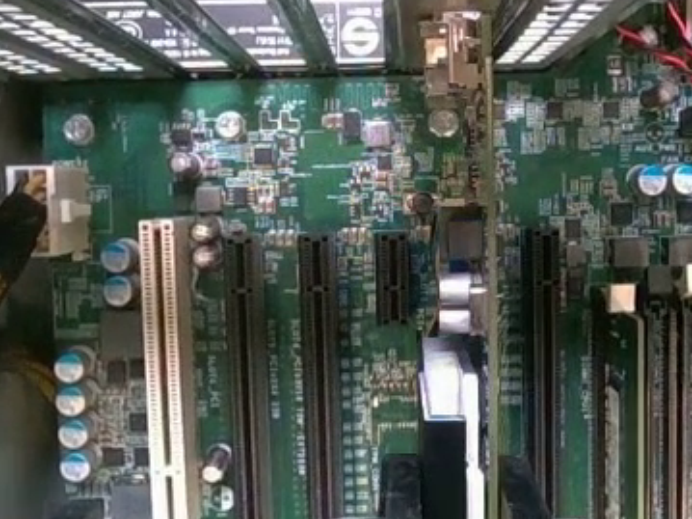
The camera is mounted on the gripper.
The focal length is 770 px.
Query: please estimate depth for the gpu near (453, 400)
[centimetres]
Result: 15.4 centimetres.
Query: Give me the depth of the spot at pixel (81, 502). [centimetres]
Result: 21.5 centimetres.
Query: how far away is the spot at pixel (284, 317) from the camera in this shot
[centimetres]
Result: 21.2 centimetres.
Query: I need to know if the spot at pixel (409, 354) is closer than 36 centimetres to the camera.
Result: Yes.
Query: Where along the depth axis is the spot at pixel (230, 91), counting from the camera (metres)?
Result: 0.208 metres.
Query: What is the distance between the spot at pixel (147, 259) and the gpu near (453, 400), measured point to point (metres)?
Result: 0.092 metres.
